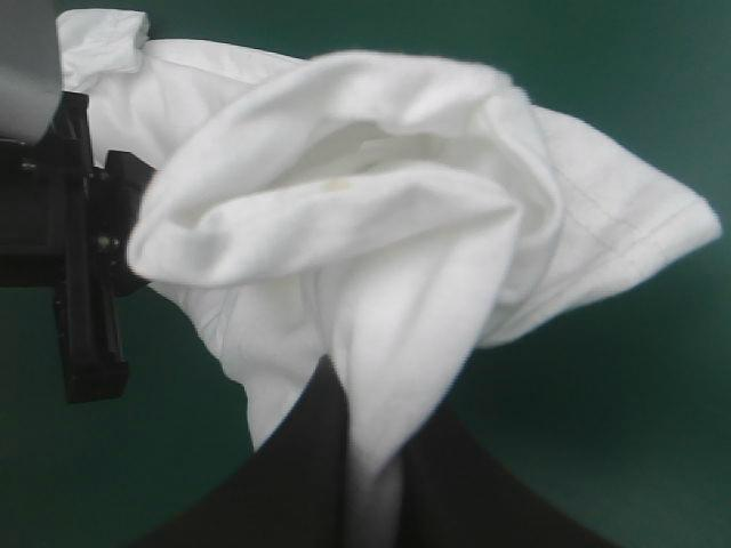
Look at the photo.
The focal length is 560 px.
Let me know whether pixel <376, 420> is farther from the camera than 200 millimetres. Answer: No.
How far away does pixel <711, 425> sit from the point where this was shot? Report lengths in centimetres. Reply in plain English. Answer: Pixel <711, 425> is at a depth of 17.8 centimetres.
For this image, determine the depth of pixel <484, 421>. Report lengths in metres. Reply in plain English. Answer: The camera sees pixel <484, 421> at a depth of 0.219 metres.
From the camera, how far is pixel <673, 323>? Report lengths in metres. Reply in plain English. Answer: Relative to the camera, pixel <673, 323> sits at a depth of 0.187 metres.
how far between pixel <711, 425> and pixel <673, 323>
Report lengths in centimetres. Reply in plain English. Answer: In the real scene, pixel <711, 425> and pixel <673, 323> are separated by 3.3 centimetres, point to point.
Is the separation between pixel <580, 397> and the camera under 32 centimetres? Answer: Yes.
